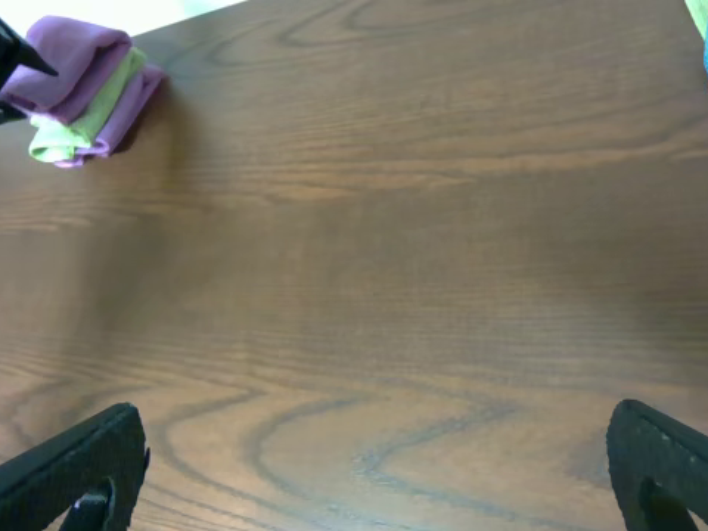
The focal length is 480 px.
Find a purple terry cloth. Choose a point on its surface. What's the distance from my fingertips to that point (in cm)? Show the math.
Where the fingertips would meet: at (367, 439), depth ≈ 9.5 cm
Purple terry cloth: at (145, 81), depth ≈ 63.1 cm
Ahead = object depth - fingertip depth = 63.1 - 9.5 = 53.6 cm
Right of the fingertips ≈ -29.7 cm
Down from the fingertips ≈ -27.6 cm
Total distance = √(ahead² + right² + down²) = √(53.6² + (-29.7)² + (-27.6)²) = 67.2 cm
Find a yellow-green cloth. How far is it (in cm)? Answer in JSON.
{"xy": [59, 137], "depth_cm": 57.6}
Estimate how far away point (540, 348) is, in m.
0.317
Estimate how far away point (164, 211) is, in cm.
52.4
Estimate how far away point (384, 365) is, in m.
0.353
